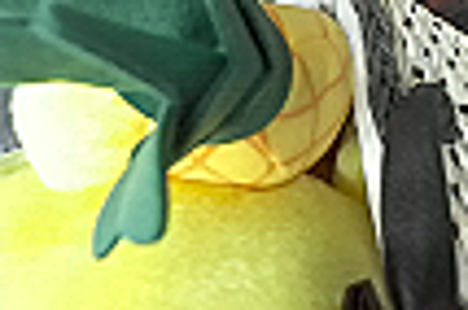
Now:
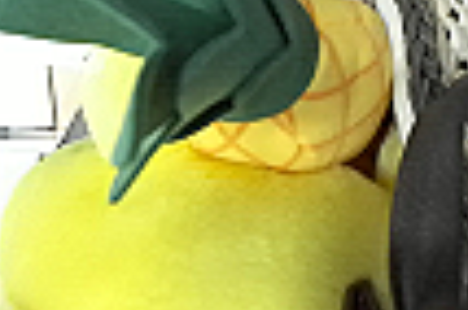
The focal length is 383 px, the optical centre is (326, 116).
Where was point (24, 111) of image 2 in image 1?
out of view
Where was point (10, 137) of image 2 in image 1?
out of view
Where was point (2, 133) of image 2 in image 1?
out of view
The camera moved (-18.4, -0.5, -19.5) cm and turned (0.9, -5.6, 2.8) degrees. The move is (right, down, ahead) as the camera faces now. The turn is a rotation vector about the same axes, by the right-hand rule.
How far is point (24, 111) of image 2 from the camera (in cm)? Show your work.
In image 1: out of view, so can't triangulate
Estimated depth ≈ 274.8 cm
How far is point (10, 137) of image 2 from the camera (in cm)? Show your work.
In image 1: out of view, so can't triangulate
Estimated depth ≈ 268.0 cm
